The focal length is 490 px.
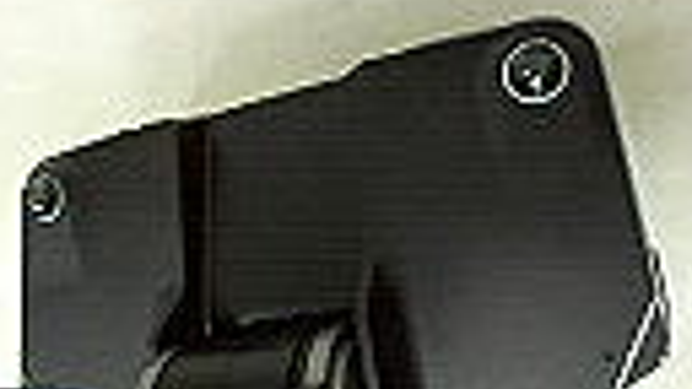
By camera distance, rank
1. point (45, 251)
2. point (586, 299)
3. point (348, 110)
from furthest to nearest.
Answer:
point (45, 251)
point (348, 110)
point (586, 299)

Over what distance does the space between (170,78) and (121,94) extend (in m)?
0.101

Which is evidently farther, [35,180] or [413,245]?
[35,180]

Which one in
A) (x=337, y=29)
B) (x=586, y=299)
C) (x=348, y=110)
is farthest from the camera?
(x=337, y=29)

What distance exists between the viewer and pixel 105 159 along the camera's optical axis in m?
0.554

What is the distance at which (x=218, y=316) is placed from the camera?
1.637 ft

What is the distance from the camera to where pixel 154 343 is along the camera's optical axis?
48.8 centimetres

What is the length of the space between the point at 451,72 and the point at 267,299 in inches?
10.81

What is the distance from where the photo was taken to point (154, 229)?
51.5 cm

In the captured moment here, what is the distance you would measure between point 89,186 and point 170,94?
1.149 ft

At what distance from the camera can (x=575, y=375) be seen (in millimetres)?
361

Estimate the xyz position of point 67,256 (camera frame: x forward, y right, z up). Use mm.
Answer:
(555, -302, -69)

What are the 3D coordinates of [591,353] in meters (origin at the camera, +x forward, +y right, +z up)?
(0.361, 0.191, -0.124)

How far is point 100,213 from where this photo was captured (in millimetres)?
546

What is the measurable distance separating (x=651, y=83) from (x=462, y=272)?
41.8cm

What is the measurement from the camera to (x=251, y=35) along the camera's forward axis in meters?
0.827

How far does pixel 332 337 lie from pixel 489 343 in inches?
5.05

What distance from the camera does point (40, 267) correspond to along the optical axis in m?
0.568

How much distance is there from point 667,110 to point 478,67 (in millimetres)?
345

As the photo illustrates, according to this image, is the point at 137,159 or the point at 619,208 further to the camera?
the point at 137,159

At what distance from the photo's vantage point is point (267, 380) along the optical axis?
0.345 m

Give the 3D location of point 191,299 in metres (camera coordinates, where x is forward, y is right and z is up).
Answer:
(0.491, -0.151, -0.105)

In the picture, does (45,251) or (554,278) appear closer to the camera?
(554,278)
